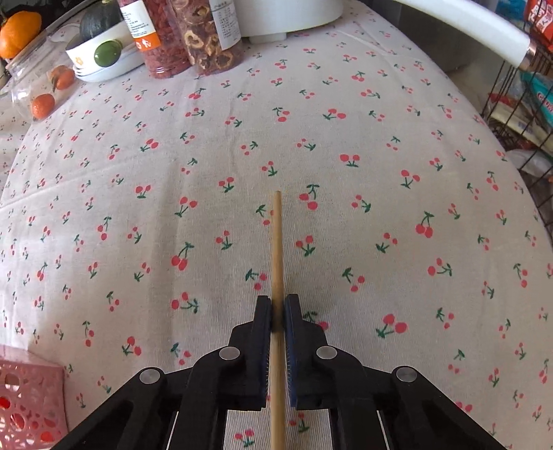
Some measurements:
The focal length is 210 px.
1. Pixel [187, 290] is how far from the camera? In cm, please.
14.0 cm.
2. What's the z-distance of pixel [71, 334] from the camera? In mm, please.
131 mm.
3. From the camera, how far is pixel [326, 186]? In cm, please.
15.9 cm.
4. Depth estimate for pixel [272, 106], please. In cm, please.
19.1 cm.
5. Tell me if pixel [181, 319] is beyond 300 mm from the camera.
No.
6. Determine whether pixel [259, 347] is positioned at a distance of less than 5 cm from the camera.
No.
